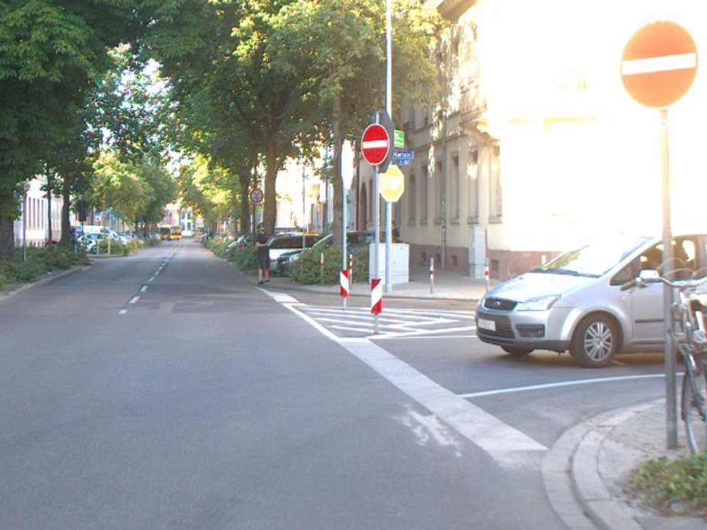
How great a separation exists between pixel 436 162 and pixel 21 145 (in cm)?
1509

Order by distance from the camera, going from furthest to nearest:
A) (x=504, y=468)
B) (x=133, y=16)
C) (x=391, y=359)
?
(x=133, y=16) → (x=391, y=359) → (x=504, y=468)

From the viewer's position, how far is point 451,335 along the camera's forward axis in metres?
18.3

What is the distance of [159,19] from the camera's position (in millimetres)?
36074

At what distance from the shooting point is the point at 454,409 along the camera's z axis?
1083 centimetres

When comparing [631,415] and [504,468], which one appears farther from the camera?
[631,415]

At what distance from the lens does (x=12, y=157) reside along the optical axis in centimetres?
3628

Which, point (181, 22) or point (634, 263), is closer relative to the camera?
point (634, 263)

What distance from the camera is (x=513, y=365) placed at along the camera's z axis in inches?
567

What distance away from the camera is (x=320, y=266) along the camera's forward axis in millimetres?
36319

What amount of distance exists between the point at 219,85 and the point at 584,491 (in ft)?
123

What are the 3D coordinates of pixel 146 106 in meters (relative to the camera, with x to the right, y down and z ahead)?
(-10.39, -7.60, 62.33)

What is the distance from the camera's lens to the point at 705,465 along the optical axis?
23.1ft

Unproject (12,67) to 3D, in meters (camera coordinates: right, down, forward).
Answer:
(-10.15, -5.61, 36.55)

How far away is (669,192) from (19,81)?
18.6 metres

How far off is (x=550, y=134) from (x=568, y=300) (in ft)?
65.4

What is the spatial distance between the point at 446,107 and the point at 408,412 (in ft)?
107

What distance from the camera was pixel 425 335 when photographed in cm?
1841

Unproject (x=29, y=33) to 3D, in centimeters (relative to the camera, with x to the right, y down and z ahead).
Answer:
(-877, -600, 3332)

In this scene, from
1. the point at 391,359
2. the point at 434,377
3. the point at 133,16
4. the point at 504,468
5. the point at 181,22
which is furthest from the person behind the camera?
the point at 133,16

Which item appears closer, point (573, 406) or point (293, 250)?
point (573, 406)

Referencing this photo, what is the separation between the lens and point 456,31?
4096cm

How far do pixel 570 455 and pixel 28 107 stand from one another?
3020 cm
